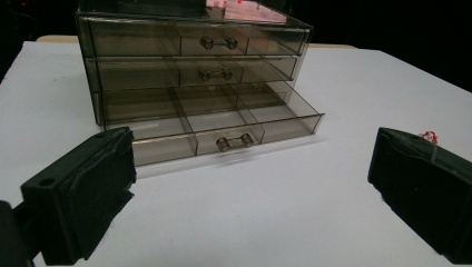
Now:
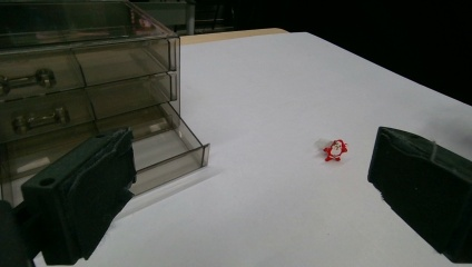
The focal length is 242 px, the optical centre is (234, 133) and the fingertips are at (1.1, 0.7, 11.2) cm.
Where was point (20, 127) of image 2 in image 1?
[203, 76]
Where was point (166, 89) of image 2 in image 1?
[282, 70]
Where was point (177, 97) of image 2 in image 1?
[294, 78]
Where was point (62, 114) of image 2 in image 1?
[227, 72]
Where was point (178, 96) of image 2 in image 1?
[296, 77]
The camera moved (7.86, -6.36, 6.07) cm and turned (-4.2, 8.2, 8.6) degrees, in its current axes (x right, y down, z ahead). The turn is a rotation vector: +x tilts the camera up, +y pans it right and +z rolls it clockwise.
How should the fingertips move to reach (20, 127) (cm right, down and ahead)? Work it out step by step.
In image 1: (203, 76)
Lens distortion: small
With the camera's turn undone = (203, 76) rotated by (4.2, -8.2, -8.6) degrees = (156, 63)
Parallax in x = 156 - 20 = 136 px
Pixels from centre = 156 - 234 = -78 px
Depth = (focal length · move right - pixels from centre · move ahead) / parallax = (242 · 7.86 - (-78) · 6.07) / 136 = (1902.12 - (-473.46)) / 136 = 2375.58 / 136 = 17.5 cm
Right of the camera ≈ -15.7 cm
Down from the camera ≈ -0.4 cm
From the fingertips = (right, down, depth) - fingertips = (-15.7, -0.4, 17.5) - (1.1, 0.7, 11.2) = (-16.8, -1.1, 6.3) cm
Between the fingers? no
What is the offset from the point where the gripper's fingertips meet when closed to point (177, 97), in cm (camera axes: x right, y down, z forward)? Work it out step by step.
In image 1: (294, 78)
Lens distortion: small
With the camera's turn undone = (294, 78) rotated by (4.2, -8.2, -8.6) degrees = (249, 55)
Parallax in x = 249 - 177 = 72 px
Pixels from centre = 249 - 234 = 15 px
Depth = (focal length · move right - pixels from centre · move ahead) / parallax = (242 · 7.86 - 15 · 6.07) / 72 = (1902.12 - 91.05) / 72 = 1811.07 / 72 = 25.2 cm
Right of the camera = (x - centre x) · depth / focal length = (177 - 234) · 25.2 / 242 = -5.9 cm
Down from the camera = (y - centre y) · depth / focal length = (97 - 133) · 25.2 / 242 = -3.7 cm
From the fingertips = (right, down, depth) - fingertips = (-5.9, -3.7, 25.2) - (1.1, 0.7, 11.2) = (-7.0, -4.4, 14.0) cm
Between the fingers? no
